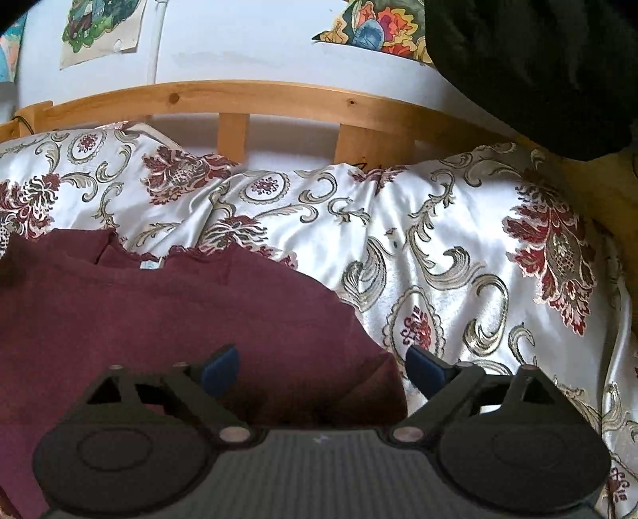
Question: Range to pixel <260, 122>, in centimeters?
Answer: 43 cm

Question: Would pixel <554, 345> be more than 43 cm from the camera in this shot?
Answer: No

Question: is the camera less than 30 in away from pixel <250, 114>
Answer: Yes

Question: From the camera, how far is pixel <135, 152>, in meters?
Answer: 0.38 m

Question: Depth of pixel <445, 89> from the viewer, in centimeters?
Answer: 42 cm

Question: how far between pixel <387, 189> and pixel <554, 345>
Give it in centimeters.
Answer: 26 cm

